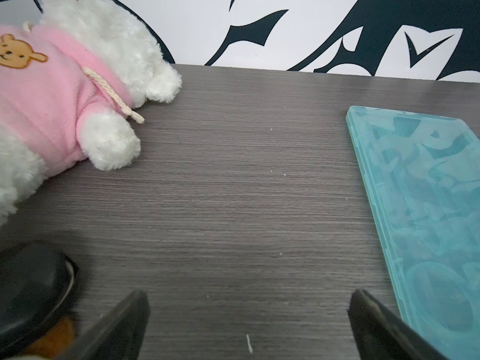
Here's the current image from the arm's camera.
<question>How far to the left or right of where the gripper is pointing is the plush bear @ [38, 90], in cm? Roughly is fine. Use signs: + is left.</question>
<answer>17</answer>
<question>In the end effector frame, what up/down move lines me up with the plush bear @ [38, 90], in cm? Roughly is fine. Count down as positive.</question>
<answer>-7</answer>
<question>Does the end effector have to travel left to line up with the teal case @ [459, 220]? Return a boolean.</question>
<answer>False</answer>
